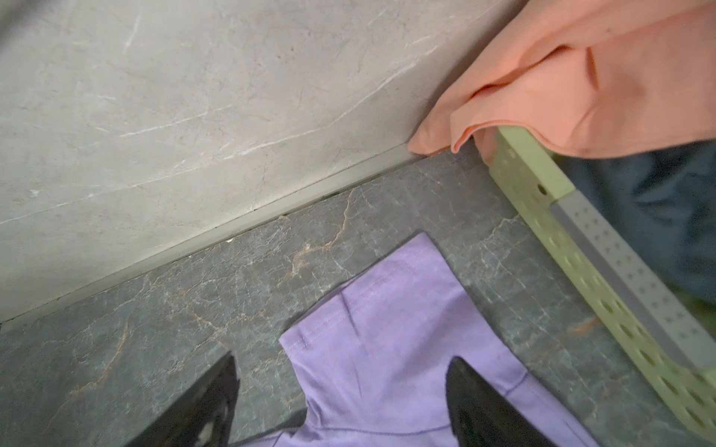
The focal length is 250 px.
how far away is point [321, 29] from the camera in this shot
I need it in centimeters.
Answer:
16.1cm or so.
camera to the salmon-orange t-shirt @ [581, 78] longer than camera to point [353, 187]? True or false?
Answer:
false
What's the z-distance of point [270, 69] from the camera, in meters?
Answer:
Point [270, 69] sits about 0.176m away.
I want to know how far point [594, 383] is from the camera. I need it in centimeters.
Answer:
16.9cm.
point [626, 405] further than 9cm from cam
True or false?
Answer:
true
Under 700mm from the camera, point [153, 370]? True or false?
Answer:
true
